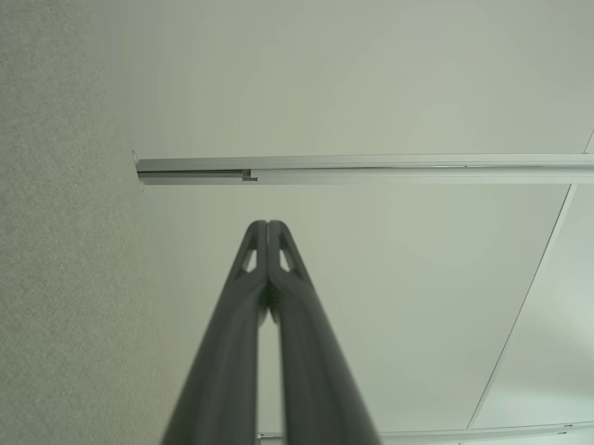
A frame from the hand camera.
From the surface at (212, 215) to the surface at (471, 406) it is 107.7 centimetres.
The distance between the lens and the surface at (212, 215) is 74.4 centimetres.
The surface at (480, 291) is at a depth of 86.6 centimetres.
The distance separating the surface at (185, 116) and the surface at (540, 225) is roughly 85.1 centimetres.
